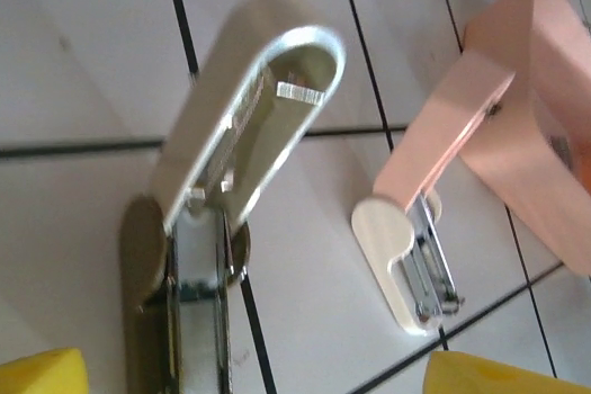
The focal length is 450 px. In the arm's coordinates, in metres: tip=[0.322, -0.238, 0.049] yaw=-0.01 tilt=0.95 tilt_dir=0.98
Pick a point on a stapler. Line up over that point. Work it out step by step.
Stapler: pixel (271, 71)
Spot straight below the gripper: (198, 366)
Offset right in the image: about -0.013 m, ignoring height (the point only appears right of the landing spot because of the viewpoint)
Offset up in the image: about 0.056 m
Image right, in the arm's axes = (cos(yaw), sin(yaw)) = (cos(-0.01), sin(-0.01)) = (1.000, -0.010)
Image up, in the arm's axes = (-sin(yaw), cos(yaw)) = (0.010, 1.000)
Move = offset right * image right + offset up * image up = -0.013 * (1.000, -0.010) + 0.056 * (0.010, 1.000) = (-0.012, 0.056) m
Goal = tip + move = (0.322, -0.238) + (-0.012, 0.056) = (0.310, -0.182) m
Distance to move = sqrt((-0.012)^2 + 0.056^2) = 0.057 m
Already lined up (within 0.02 m)? 0.057 >= 0.02, so no
